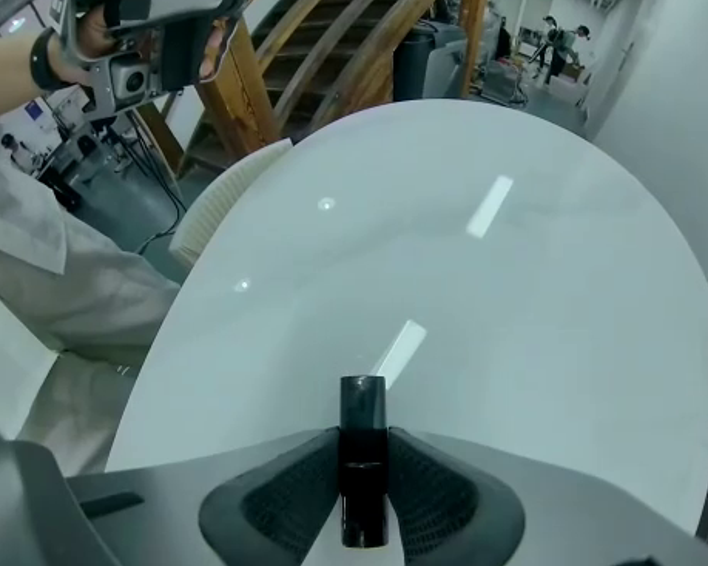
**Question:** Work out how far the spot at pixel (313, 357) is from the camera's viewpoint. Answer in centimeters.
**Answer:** 12.1 cm from the camera.

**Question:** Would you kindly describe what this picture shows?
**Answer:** A gripper holds a dark cylinder over a glossy white rounded table, with a person holding another device at the left and a wooden staircase and other people in the background.

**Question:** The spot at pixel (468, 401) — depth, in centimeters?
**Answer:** Estimated at 10.0 cm.

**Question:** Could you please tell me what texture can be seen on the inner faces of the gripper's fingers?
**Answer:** A ridged, grid-like texture

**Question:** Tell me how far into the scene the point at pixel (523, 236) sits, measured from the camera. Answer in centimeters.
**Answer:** 14.4 cm.

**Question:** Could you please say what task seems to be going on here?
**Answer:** Handling a dark cylinder with a gripper

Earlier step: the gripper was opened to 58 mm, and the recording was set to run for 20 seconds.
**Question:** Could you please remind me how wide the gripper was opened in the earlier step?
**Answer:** The gripper was opened to 58 mm.

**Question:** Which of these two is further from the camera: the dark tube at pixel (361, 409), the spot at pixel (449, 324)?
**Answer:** That would be the spot at pixel (449, 324).

